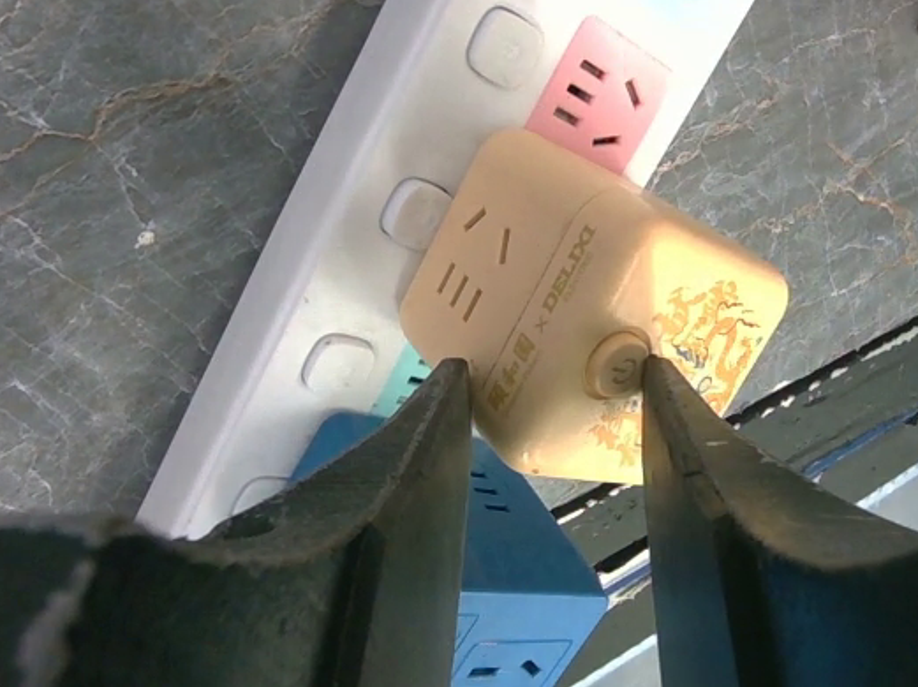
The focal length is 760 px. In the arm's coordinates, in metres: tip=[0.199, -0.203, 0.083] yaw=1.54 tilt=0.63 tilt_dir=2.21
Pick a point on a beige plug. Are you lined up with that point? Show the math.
Beige plug: at (591, 310)
Going straight down, the gripper lands at: (555, 372)
Offset right in the picture ≈ 0.002 m
Offset up in the picture ≈ 0.018 m
Picture right, in the arm's axes = (cos(yaw), sin(yaw)) = (cos(1.54), sin(1.54)) = (0.031, 1.000)
Picture up, in the arm's axes = (-sin(yaw), cos(yaw)) = (-1.000, 0.031)
Move = offset right × picture right + offset up × picture up = 0.002 × (0.031, 1.000) + 0.018 × (-1.000, 0.031) = (-0.018, 0.003) m
Goal = tip + move = (0.199, -0.203) + (-0.018, 0.003) = (0.181, -0.200) m
Length of the move = √((-0.018)² + 0.003²) = 0.018 m
Lined up (within 0.02 m)? 0.018 < 0.02, so yes
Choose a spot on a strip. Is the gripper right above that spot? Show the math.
Strip: at (388, 81)
Going straight down, the gripper lands at: (555, 372)
Offset right in the picture ≈ -0.011 m
Offset up in the picture ≈ 0.048 m
Picture right, in the arm's axes = (cos(yaw), sin(yaw)) = (cos(1.54), sin(1.54)) = (0.031, 1.000)
Picture up, in the arm's axes = (-sin(yaw), cos(yaw)) = (-1.000, 0.031)
Move = offset right × picture right + offset up × picture up = -0.011 × (0.031, 1.000) + 0.048 × (-1.000, 0.031) = (-0.048, -0.010) m
Goal = tip + move = (0.199, -0.203) + (-0.048, -0.010) = (0.151, -0.213) m
Length of the move = √((-0.048)² + (-0.010)²) = 0.049 m
Lined up (within 0.02 m)? 0.049 ≥ 0.02, so no
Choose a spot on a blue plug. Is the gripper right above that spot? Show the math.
Blue plug: at (511, 627)
Going straight down, the gripper lands at: (555, 372)
Offset right in the picture ≈ -0.016 m
Offset up in the picture ≈ -0.058 m
Picture right, in the arm's axes = (cos(yaw), sin(yaw)) = (cos(1.54), sin(1.54)) = (0.031, 1.000)
Picture up, in the arm's axes = (-sin(yaw), cos(yaw)) = (-1.000, 0.031)
Move = offset right × picture right + offset up × picture up = -0.016 × (0.031, 1.000) + (-0.058) × (-1.000, 0.031) = (0.058, -0.018) m
Goal = tip + move = (0.199, -0.203) + (0.058, -0.018) = (0.257, -0.221) m
Length of the move = √(0.058² + (-0.018)²) = 0.061 m
Lined up (within 0.02 m)? 0.061 ≥ 0.02, so no
